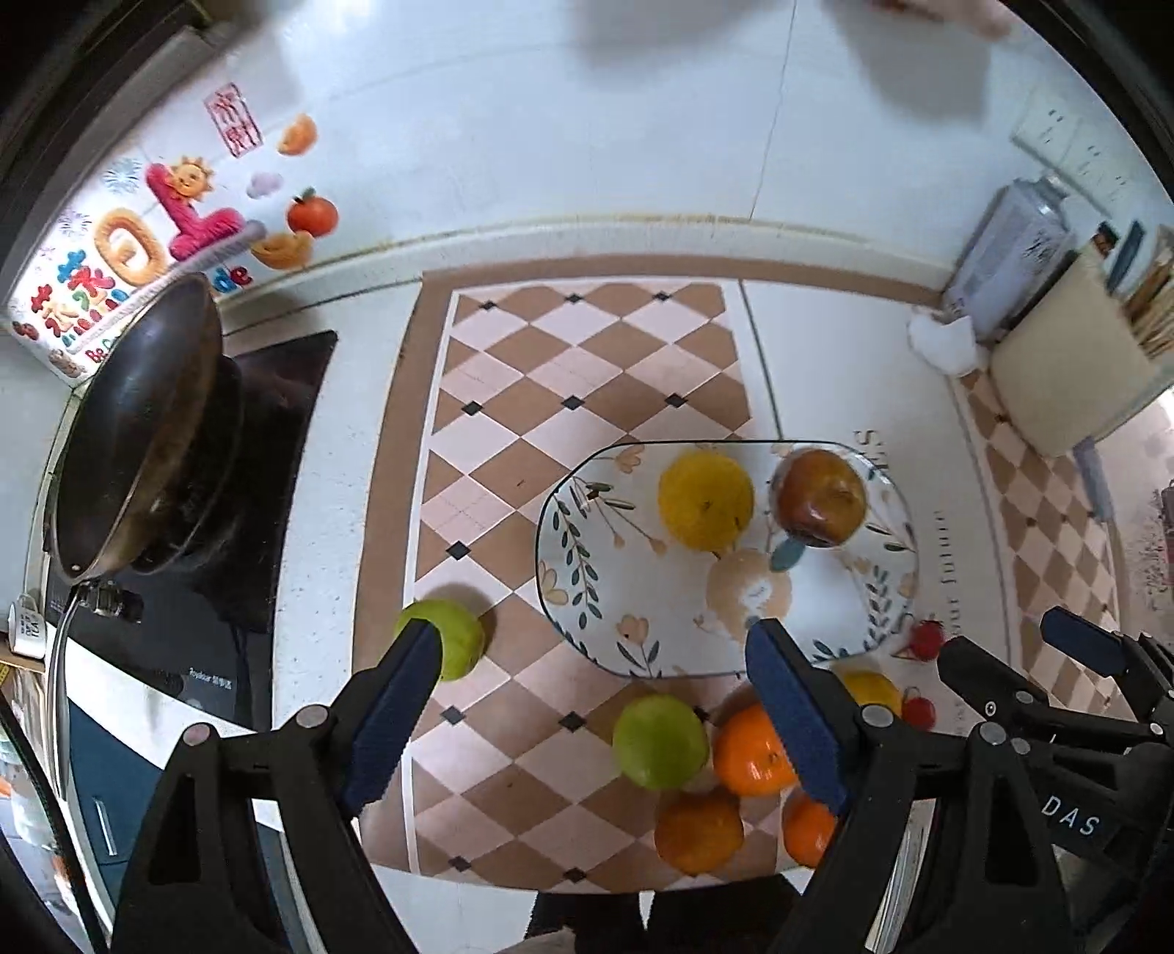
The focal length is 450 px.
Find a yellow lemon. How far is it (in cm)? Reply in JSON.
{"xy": [706, 492], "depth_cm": 25.9}
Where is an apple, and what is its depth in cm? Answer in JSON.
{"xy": [817, 492], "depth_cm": 25.6}
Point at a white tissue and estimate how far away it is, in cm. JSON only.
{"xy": [947, 349], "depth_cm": 35.4}
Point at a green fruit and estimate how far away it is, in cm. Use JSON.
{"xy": [658, 740], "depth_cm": 22.6}
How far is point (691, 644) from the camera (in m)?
0.278
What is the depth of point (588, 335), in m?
0.383
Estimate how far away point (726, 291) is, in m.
0.396
